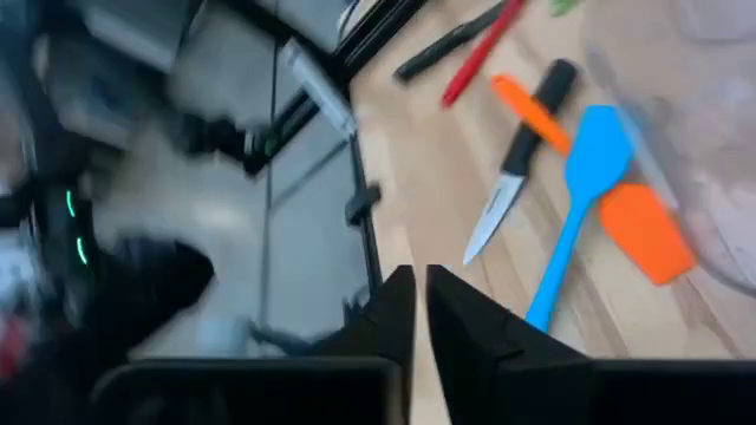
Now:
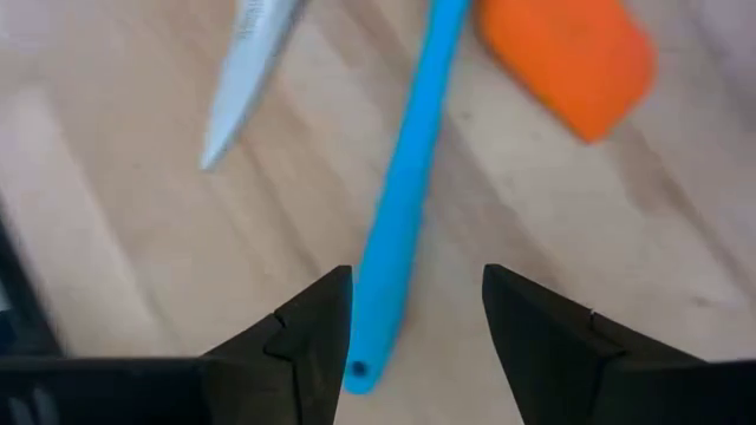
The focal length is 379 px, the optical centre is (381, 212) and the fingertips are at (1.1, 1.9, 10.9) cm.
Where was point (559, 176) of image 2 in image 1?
[638, 300]
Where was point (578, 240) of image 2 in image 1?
[645, 336]
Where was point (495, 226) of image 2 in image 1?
[598, 320]
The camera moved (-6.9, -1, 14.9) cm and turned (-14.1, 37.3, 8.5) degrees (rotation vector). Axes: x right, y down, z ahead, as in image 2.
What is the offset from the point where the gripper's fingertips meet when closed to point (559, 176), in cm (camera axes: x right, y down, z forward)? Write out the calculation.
Same point in image 1: (638, 300)
Lens distortion: small
Corrected for the turn = (638, 300) rotated by (14.1, -37.3, -8.5) degrees = (360, 181)
Shift in x = 360 − 559 = -199 px
Pixels from centre = 360 − 381 = -21 px
Depth = (focal length × move right − pixels from centre × move ahead) / shift = (379 × (-6.9) − (-21) × 14.9) / (-199) = (-2615.1 − (-312.9)) / (-199) = -2302.2 / (-199) = 11.6 cm
Right of the camera = (x − centre x) × depth / focal length = (559 − 381) × 11.6 / 379 = 5.4 cm
Down from the camera = (y − centre y) × depth / focal length = (176 − 212) × 11.6 / 379 = -1.1 cm
From the fingertips = (right, down, depth) − fingertips = (5.4, -1.1, 11.6) − (1.1, 1.9, 10.9) = (4.3, -3.0, 0.7) cm
Between the fingers? no
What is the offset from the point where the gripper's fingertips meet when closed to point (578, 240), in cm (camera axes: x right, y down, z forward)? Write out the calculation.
Same point in image 1: (645, 336)
Lens distortion: small
Corrected for the turn = (645, 336) rotated by (14.1, -37.3, -8.5) degrees = (367, 208)
Shift in x = 367 − 578 = -211 px
Pixels from centre = 367 − 381 = -14 px
Depth = (focal length × move right − pixels from centre × move ahead) / shift = (379 × (-6.9) − (-14) × 14.9) / (-211) = (-2615.1 − (-208.6)) / (-211) = -2406.5 / (-211) = 11.4 cm
Right of the camera = (x − centre x) × depth / focal length = (578 − 381) × 11.4 / 379 = 5.9 cm
Down from the camera = (y − centre y) × depth / focal length = (240 − 212) × 11.4 / 379 = 0.8 cm
From the fingertips = (right, down, depth) − fingertips = (5.9, 0.8, 11.4) − (1.1, 1.9, 10.9) = (4.8, -1.1, 0.5) cm
Between the fingers? maybe
